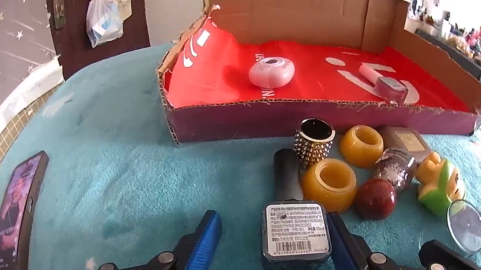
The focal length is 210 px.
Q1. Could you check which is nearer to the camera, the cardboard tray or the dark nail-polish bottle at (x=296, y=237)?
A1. the dark nail-polish bottle

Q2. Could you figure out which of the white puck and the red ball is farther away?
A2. the white puck

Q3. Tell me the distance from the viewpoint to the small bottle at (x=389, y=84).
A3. 0.213 m

